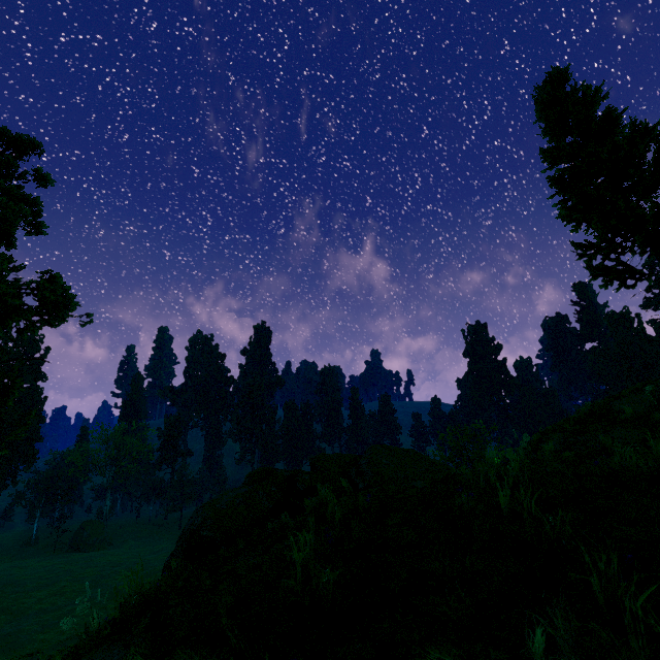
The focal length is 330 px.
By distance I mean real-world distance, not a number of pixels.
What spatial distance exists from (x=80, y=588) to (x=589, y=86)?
66.2 meters

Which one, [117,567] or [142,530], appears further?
[142,530]

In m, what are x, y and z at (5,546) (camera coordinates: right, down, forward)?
(-63.15, 42.06, 64.25)

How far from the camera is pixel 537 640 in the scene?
56.6 inches

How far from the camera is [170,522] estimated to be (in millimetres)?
77500

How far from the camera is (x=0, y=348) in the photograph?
166 ft

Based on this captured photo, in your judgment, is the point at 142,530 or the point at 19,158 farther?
the point at 142,530

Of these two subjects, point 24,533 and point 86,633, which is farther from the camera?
point 24,533

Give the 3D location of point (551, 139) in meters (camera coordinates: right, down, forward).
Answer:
(11.72, -10.08, 17.48)

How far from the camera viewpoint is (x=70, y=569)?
48906mm

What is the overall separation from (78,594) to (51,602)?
109 inches

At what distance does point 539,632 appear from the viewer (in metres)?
1.45

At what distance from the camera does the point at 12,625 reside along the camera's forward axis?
100 feet

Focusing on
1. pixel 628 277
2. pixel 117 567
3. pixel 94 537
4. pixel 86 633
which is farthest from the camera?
pixel 94 537

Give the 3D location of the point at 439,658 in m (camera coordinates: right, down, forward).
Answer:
(0.55, 1.63, 1.64)

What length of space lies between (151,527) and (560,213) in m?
91.6

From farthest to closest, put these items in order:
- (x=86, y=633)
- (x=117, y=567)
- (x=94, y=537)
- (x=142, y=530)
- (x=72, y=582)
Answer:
(x=142, y=530)
(x=94, y=537)
(x=117, y=567)
(x=72, y=582)
(x=86, y=633)

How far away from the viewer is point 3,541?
224ft

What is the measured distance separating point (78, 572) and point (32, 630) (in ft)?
77.3

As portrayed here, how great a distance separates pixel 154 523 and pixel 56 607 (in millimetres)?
45403

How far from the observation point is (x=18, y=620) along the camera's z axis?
105 ft

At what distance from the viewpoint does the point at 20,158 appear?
69.5 ft

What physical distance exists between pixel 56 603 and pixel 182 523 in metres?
45.3
